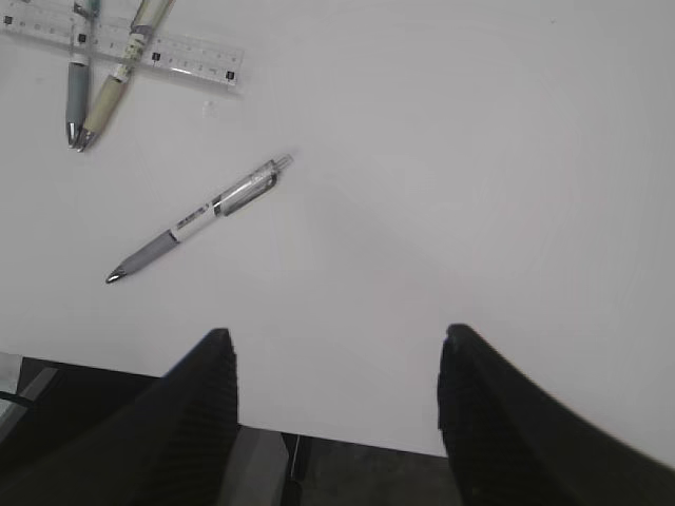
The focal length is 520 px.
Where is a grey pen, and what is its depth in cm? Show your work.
Pixel: (261, 181)
Edges: (106, 282), (292, 160)
Size in pixels = sqrt((292 - 106)^2 + (282 - 160)^2) = 222 px
True size: about 15.0 cm
Distance = focal length * true size / size in pixels = 520 * 15.0 / 222 = 35.1 cm
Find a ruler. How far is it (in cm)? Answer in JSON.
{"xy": [40, 21], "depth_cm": 34.4}
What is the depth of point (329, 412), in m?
0.358
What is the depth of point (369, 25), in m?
0.354
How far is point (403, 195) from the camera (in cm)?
35.6
